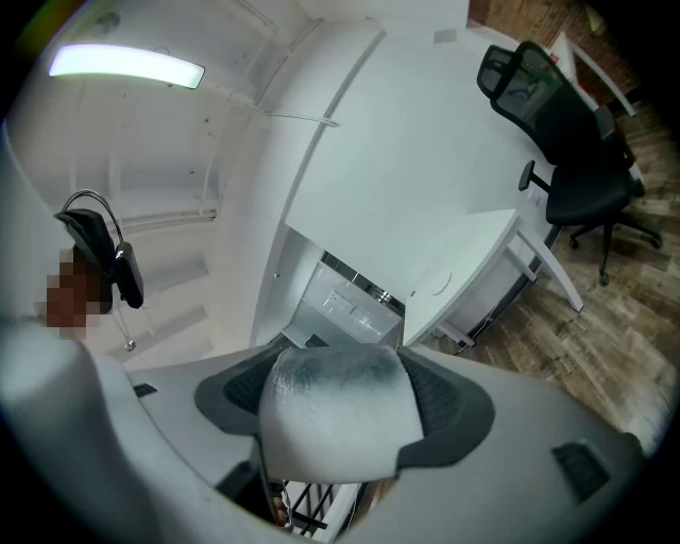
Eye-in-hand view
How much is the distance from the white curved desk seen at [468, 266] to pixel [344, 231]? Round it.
Close to 1.0 metres.
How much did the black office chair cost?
Can't tell from the photo.
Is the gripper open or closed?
The gripper is open, with its black fingers apart.
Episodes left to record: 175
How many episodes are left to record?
175 episodes
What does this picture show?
A fisheye view of a white-walled room with a wood-look floor, a black office chair, white desks and a bright ceiling light, with grey and black gripper parts in the foreground.
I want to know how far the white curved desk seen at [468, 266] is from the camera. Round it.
It's 0.6 metres away.
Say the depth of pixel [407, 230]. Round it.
About 1.2 metres from the camera.
